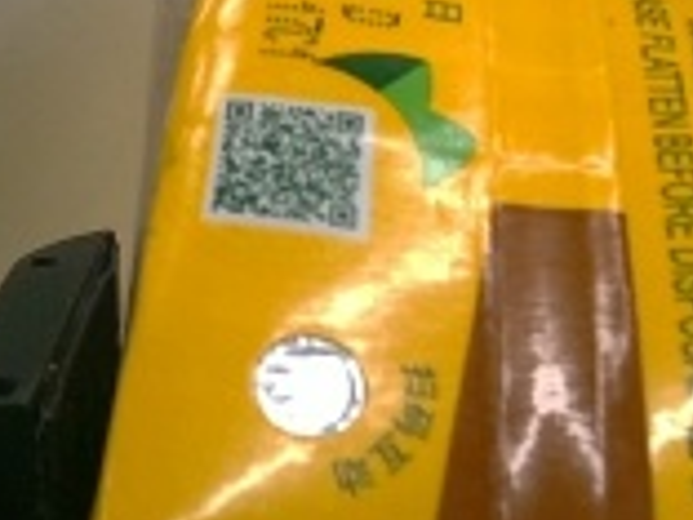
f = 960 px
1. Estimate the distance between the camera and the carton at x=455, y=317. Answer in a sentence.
The distance from the camera to the carton at x=455, y=317 is 6.6 centimeters.
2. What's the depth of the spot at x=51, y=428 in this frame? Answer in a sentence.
The z-distance from the camera to the spot at x=51, y=428 is 7.4 centimeters.
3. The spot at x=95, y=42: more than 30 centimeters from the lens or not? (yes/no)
No
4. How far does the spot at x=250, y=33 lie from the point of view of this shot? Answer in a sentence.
The spot at x=250, y=33 is at a depth of 8.0 centimeters.
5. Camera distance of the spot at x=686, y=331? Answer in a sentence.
The camera is separated from the spot at x=686, y=331 by 7.4 centimeters.
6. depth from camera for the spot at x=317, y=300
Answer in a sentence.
The camera is separated from the spot at x=317, y=300 by 6.1 centimeters.
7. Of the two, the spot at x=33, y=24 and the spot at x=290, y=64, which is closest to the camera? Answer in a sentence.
Depth-wise, of the spot at x=33, y=24 and the spot at x=290, y=64, the nearer is the spot at x=290, y=64.
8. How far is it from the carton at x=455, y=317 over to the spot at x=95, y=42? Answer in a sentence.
The estimated distance from the spot at x=95, y=42 to the carton at x=455, y=317 is 7.7 centimeters.
